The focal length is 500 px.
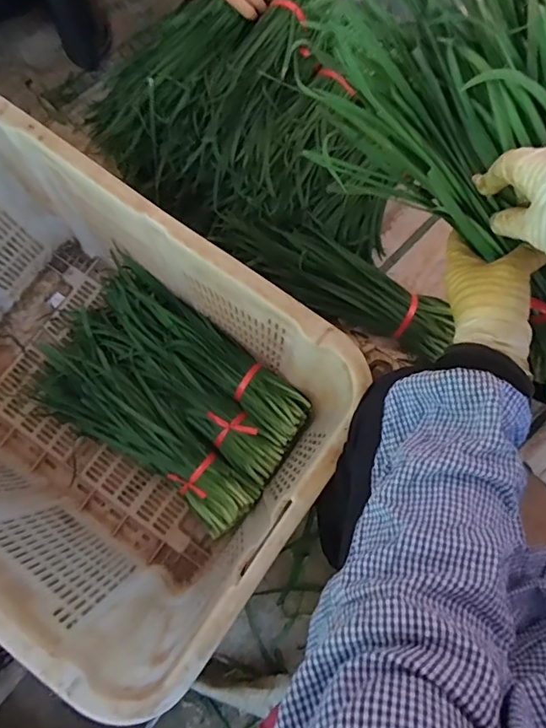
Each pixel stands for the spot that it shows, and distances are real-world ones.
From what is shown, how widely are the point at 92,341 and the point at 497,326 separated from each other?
619 mm

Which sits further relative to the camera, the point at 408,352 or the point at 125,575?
the point at 408,352

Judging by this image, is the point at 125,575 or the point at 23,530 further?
the point at 125,575

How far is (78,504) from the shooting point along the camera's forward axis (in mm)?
806

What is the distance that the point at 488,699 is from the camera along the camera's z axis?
24.2 cm

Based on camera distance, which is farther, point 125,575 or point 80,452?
point 80,452

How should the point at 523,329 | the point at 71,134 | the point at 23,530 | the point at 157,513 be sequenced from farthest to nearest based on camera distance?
the point at 71,134 → the point at 157,513 → the point at 23,530 → the point at 523,329

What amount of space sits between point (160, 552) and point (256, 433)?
0.827 feet

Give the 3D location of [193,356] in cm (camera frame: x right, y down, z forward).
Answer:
(-12.5, -1.2, 78.7)

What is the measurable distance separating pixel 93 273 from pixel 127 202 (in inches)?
13.47

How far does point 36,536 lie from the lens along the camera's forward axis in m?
0.667

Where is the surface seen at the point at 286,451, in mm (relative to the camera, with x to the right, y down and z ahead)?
(21, 136, 775)

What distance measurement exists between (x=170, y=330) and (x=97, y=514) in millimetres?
326

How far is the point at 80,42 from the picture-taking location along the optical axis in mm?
836

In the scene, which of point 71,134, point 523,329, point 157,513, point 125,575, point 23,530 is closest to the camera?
point 523,329

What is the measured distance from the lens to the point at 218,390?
2.598 feet

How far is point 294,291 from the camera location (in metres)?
0.840

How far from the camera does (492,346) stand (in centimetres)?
38.4

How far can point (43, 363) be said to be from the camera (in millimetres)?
853

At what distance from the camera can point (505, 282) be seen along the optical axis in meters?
0.393

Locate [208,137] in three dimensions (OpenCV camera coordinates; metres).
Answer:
(-0.097, -0.339, 0.743)

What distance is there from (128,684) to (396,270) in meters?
0.714

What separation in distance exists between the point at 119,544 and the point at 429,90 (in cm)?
74.6
